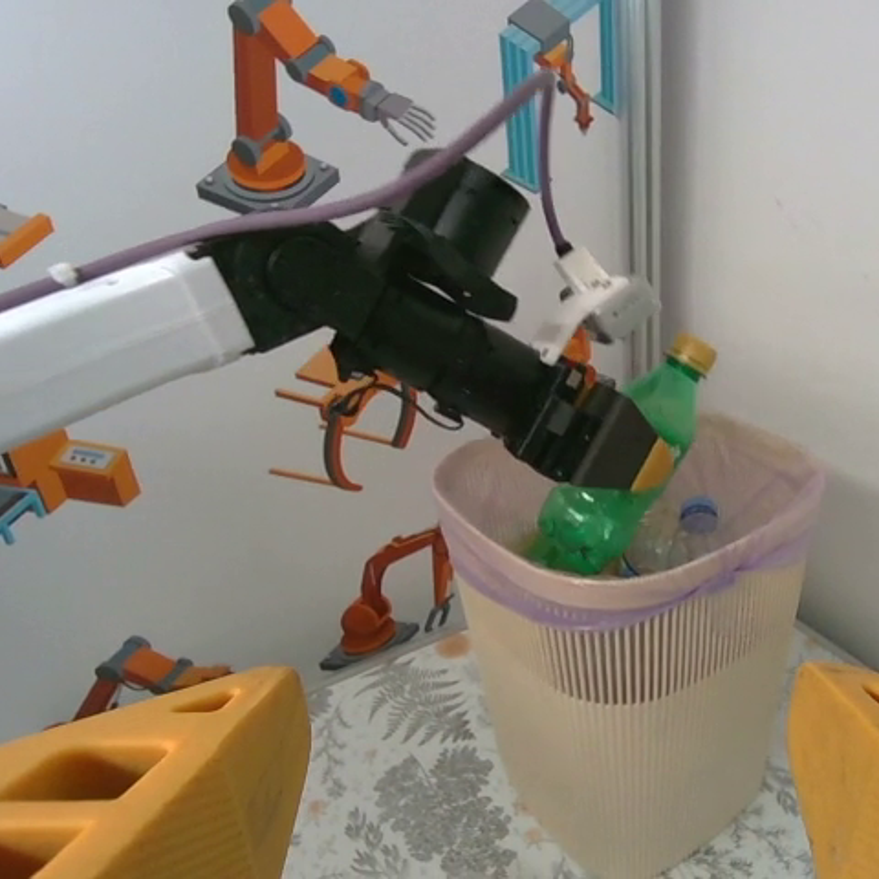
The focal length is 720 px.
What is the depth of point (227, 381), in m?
0.690
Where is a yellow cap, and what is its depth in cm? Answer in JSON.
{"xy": [698, 356], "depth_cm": 46.3}
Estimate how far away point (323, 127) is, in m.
0.658
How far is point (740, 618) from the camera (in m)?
0.468
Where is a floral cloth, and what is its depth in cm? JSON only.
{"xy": [409, 795], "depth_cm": 63.8}
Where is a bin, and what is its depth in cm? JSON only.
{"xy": [634, 691], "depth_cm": 46.1}
